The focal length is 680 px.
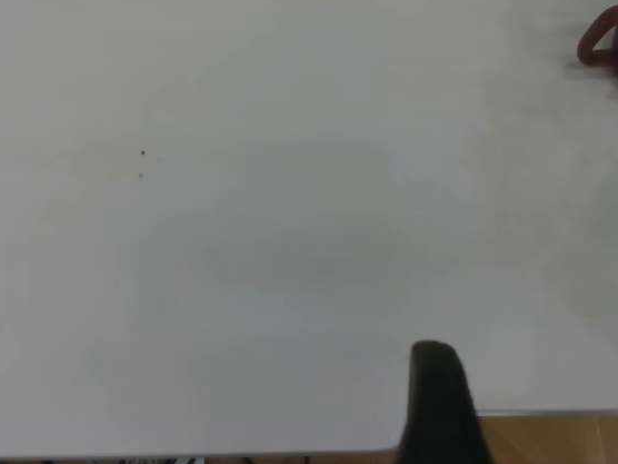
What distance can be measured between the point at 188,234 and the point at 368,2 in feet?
0.879

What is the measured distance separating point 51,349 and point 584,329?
1.222 ft

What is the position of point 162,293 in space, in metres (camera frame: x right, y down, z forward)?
(-0.106, 0.045, 0.498)

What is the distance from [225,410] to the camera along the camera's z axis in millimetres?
462

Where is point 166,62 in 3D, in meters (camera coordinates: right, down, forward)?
(-0.122, -0.144, 0.587)

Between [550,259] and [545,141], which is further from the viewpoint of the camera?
[545,141]

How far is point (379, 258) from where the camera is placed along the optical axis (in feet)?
1.654

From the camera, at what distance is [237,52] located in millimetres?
590

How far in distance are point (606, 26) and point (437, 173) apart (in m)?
0.162

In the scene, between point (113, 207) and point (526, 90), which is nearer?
point (113, 207)

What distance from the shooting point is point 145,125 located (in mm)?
560

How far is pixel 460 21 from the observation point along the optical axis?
1.959 feet

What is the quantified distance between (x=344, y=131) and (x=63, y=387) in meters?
0.283

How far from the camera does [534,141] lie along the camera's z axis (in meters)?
0.543

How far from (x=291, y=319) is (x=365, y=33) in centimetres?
26.6

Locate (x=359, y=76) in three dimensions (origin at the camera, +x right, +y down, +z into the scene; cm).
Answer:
(4.3, -13.2, 57.6)

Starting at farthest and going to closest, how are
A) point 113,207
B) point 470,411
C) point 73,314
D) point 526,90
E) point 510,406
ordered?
point 526,90 > point 113,207 > point 73,314 > point 510,406 > point 470,411

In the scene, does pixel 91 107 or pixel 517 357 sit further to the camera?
pixel 91 107

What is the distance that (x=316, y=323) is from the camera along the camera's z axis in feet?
1.591

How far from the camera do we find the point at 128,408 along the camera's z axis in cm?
46.4

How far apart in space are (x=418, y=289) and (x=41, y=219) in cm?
28.9

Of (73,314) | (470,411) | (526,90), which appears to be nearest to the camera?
(470,411)

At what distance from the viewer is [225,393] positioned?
1.528 feet
